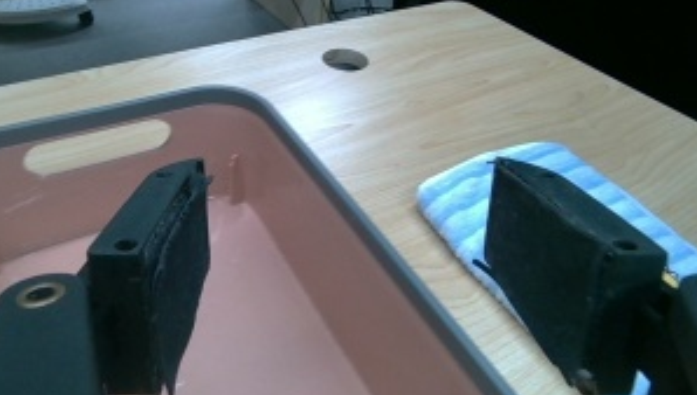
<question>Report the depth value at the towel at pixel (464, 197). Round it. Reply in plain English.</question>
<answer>0.36 m, roughly.</answer>
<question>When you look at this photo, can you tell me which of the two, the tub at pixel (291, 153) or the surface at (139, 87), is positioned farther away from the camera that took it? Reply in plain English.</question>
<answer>The surface at (139, 87) is farther.</answer>
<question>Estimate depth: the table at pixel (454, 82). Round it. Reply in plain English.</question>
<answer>Close to 0.52 m.</answer>
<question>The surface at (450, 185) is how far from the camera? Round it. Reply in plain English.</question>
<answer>It's about 0.36 m away.</answer>
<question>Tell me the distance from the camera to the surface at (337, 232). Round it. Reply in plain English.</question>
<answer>Its depth is about 0.26 m.</answer>
